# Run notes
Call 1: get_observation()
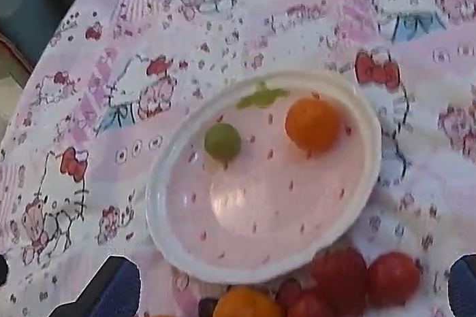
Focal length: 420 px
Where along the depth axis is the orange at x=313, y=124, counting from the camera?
It's roughly 31.9 centimeters from the lens.

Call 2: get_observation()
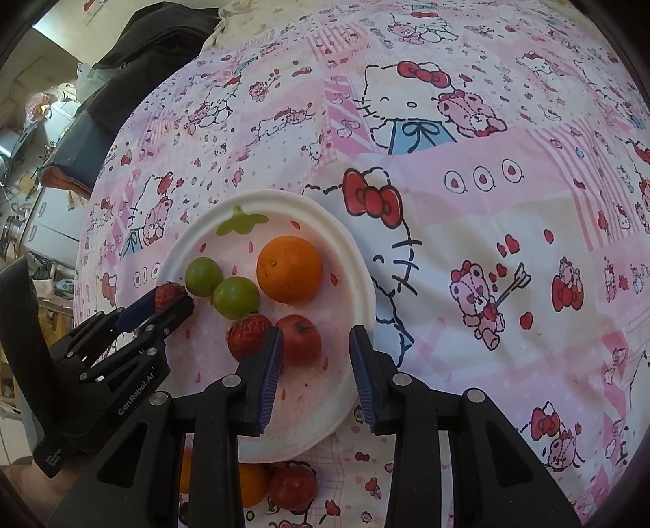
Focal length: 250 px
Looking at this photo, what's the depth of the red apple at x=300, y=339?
13.9 centimeters or so.

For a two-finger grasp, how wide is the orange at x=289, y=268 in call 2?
About 4.2 centimeters across.

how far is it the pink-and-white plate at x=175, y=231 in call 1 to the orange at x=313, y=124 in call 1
Approximately 13.9 centimeters.

